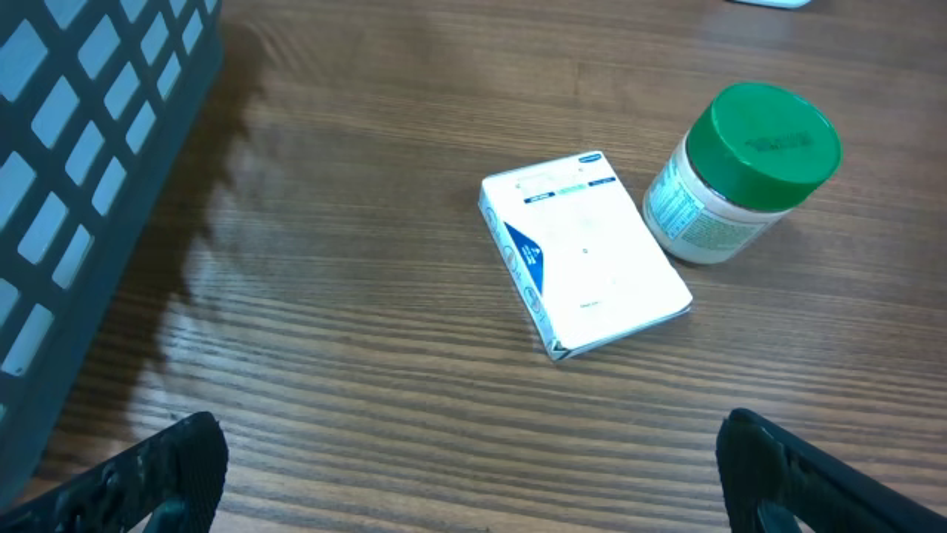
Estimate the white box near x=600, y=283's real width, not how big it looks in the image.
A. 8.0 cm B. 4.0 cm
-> A.
